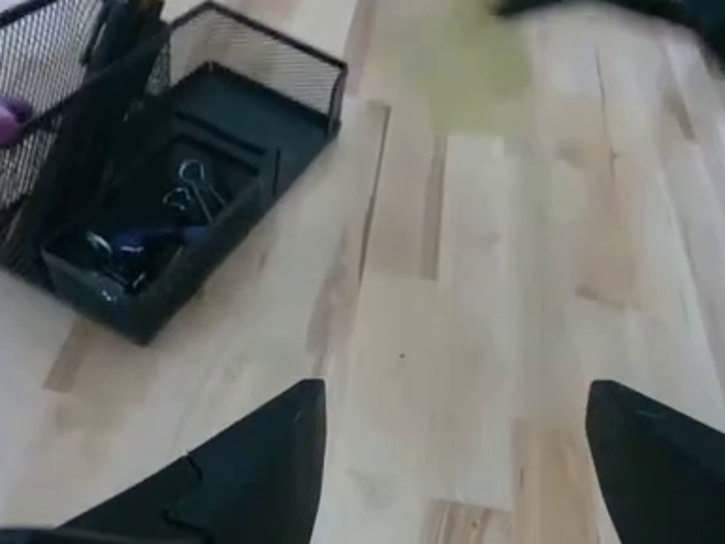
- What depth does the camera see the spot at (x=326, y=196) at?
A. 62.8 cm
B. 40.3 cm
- B. 40.3 cm
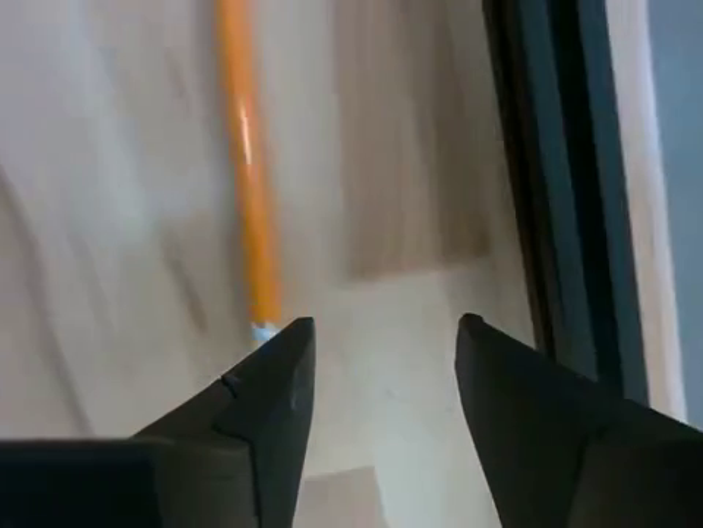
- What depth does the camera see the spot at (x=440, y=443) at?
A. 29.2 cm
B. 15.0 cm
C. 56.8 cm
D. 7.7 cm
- B. 15.0 cm
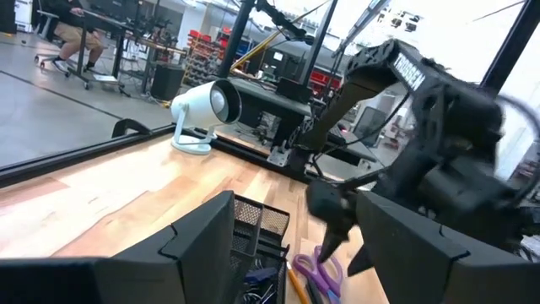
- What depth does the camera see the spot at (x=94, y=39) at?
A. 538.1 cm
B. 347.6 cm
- B. 347.6 cm
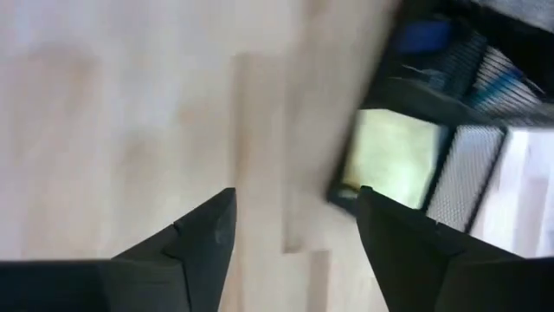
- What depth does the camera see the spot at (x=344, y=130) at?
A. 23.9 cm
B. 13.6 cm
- A. 23.9 cm
